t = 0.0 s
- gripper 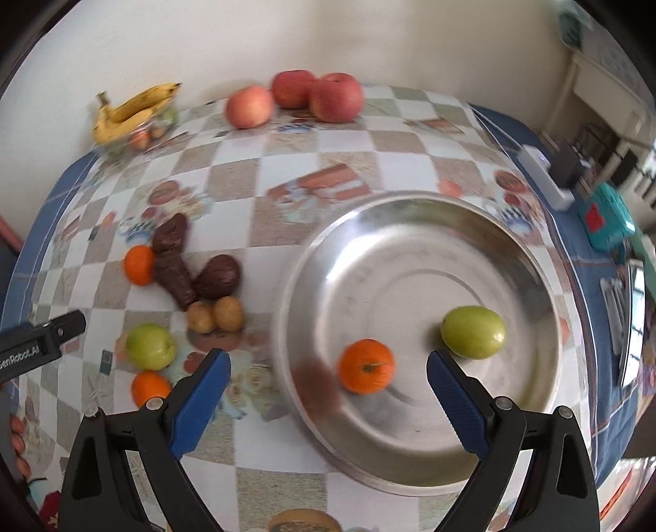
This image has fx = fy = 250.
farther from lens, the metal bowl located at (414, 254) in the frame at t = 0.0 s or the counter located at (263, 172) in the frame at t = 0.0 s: The counter.
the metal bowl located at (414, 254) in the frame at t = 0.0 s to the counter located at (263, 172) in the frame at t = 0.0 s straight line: 18 cm.
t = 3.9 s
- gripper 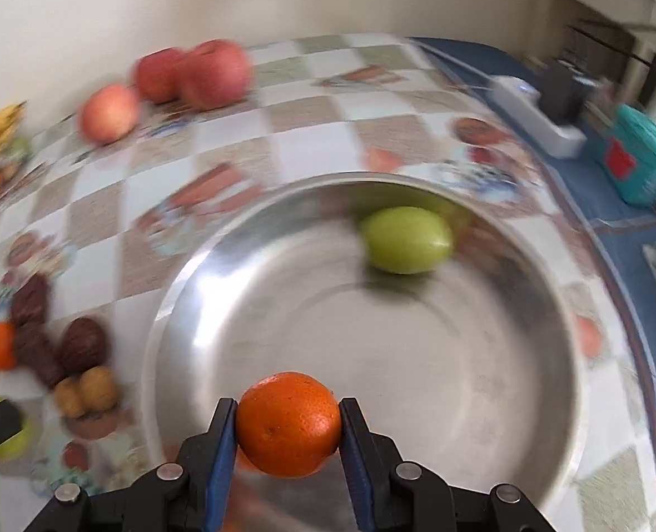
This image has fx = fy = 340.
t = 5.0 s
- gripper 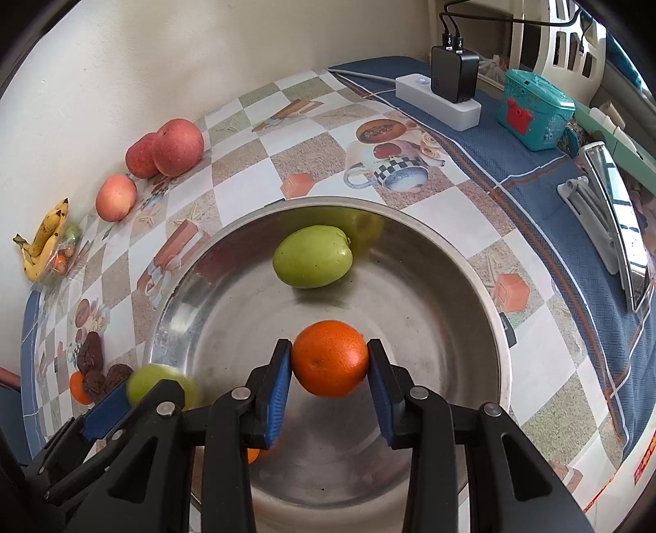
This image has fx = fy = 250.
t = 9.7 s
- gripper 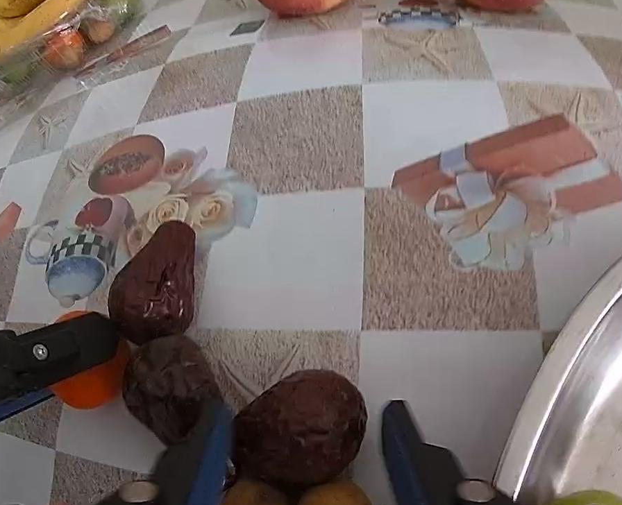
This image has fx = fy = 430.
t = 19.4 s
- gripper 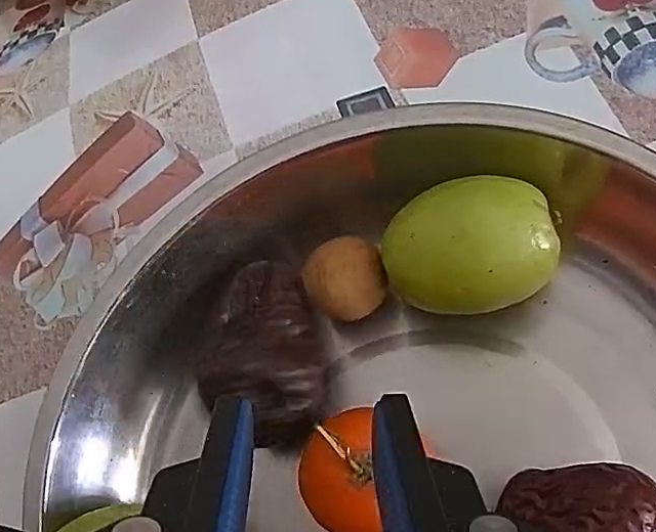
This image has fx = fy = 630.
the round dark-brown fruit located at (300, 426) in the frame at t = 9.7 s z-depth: 11 cm.
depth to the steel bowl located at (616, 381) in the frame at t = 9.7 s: 11 cm.
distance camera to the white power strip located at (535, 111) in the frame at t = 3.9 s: 28 cm.
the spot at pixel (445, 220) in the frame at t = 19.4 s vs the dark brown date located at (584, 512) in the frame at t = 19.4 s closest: The dark brown date located at (584, 512) in the frame at t = 19.4 s.
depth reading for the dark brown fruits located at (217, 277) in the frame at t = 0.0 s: 17 cm.
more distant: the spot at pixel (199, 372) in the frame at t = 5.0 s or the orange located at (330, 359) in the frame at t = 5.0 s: The spot at pixel (199, 372) in the frame at t = 5.0 s.
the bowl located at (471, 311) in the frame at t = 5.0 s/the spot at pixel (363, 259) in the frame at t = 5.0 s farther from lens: The spot at pixel (363, 259) in the frame at t = 5.0 s.
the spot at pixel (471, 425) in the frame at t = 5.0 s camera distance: 6 cm.
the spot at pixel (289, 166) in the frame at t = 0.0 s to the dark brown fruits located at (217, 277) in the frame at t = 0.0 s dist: 15 cm.
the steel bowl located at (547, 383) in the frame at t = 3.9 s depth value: 15 cm.
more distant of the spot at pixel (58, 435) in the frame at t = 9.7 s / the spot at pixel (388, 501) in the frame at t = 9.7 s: The spot at pixel (58, 435) in the frame at t = 9.7 s.
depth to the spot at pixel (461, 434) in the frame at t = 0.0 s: 7 cm.
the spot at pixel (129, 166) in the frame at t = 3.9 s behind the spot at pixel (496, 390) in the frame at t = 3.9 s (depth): 10 cm.
